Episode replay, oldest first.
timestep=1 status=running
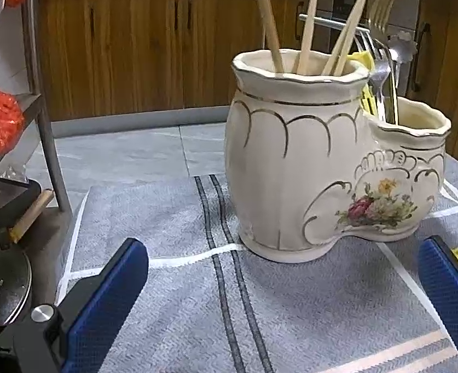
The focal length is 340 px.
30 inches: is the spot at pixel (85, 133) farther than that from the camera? Yes.
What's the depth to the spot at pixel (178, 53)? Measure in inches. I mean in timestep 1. Roughly 59.1 inches.
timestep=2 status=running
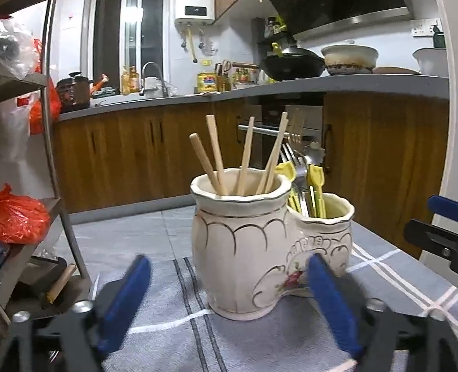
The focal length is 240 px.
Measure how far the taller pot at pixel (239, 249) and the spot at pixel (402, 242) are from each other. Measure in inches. Roughly 19.1 inches.
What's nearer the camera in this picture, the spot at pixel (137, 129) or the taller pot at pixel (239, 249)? The taller pot at pixel (239, 249).
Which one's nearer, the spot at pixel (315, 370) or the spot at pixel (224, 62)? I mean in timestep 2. The spot at pixel (315, 370).
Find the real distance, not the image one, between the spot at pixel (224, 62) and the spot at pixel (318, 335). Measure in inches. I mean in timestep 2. Roughly 80.9 inches.
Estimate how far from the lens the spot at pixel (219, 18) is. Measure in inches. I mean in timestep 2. Roughly 67.2 inches.
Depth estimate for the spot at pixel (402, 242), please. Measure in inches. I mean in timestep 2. Roughly 17.2 inches.
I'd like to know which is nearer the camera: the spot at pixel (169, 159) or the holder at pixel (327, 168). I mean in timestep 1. The holder at pixel (327, 168).
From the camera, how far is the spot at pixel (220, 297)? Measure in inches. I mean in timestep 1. Roughly 8.2 inches.
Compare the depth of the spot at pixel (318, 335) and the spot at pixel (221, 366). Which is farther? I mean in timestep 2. The spot at pixel (318, 335).
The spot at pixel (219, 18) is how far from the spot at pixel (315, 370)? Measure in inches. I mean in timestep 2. Roughly 88.4 inches.
